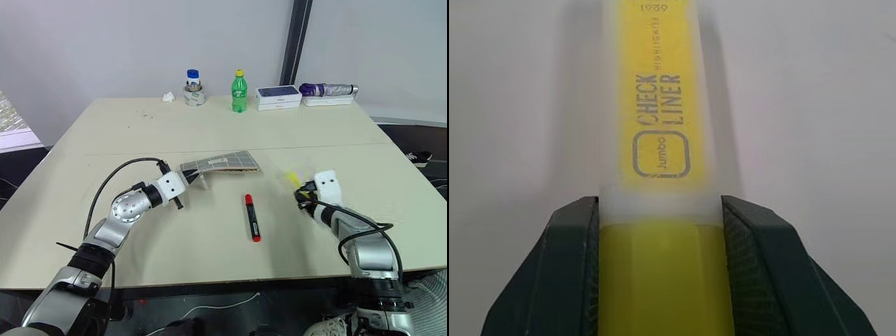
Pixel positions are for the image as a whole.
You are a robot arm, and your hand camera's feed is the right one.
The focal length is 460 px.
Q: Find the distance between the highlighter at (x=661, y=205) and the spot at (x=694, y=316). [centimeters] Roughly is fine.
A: Close to 2 centimeters.
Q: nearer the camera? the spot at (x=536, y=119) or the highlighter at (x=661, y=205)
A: Should be the highlighter at (x=661, y=205).
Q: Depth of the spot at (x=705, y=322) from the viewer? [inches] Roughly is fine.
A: Roughly 3 inches.
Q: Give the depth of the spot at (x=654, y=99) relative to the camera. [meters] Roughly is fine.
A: The depth is 0.10 meters.
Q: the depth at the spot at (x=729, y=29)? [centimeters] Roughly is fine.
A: Around 14 centimeters.
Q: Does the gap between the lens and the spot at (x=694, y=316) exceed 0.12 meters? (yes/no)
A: No
